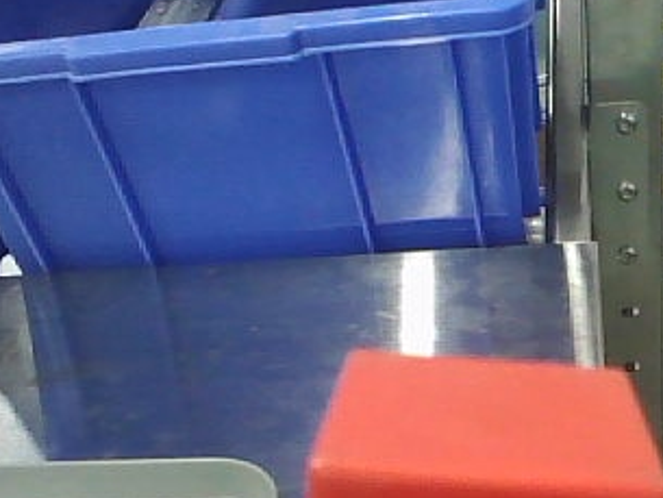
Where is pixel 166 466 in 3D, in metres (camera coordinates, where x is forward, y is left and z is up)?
(0.441, 0.066, -0.088)

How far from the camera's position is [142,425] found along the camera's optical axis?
0.51 meters

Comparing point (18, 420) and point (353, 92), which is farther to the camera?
point (353, 92)

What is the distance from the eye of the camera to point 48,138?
61.4 centimetres

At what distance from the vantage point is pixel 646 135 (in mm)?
685

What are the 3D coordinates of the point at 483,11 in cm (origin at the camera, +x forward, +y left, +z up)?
(51.9, -7.3, 11.4)

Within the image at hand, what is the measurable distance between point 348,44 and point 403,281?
0.13 metres

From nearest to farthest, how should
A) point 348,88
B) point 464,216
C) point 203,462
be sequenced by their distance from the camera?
point 203,462, point 348,88, point 464,216

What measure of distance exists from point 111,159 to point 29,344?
0.11m

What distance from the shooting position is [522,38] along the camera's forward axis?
56.0cm

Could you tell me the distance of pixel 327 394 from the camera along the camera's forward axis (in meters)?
0.50

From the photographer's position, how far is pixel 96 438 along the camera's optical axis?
0.50 m

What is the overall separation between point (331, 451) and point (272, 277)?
511 millimetres

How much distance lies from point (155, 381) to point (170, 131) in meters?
0.14

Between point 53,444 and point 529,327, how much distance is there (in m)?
0.23

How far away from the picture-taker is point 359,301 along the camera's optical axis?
56.6 cm

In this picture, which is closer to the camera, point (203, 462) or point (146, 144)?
point (203, 462)

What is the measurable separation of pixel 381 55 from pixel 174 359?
18.5 cm

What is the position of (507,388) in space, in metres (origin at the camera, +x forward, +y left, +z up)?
(0.108, -0.018, -0.014)

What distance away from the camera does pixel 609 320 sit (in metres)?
0.74

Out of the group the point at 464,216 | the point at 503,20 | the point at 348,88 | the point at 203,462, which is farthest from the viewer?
the point at 464,216

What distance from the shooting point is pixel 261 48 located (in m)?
0.55

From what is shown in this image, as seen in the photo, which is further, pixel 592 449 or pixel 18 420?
pixel 18 420
